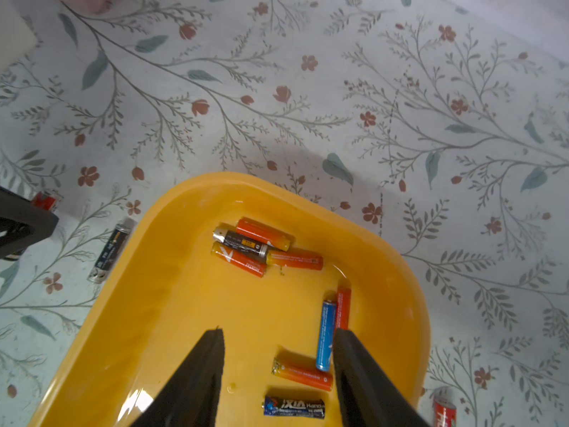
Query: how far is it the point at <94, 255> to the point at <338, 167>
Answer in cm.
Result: 21.1 centimeters.
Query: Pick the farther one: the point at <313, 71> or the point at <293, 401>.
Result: The point at <313, 71>.
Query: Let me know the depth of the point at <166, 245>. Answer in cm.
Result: 15.0 centimeters.
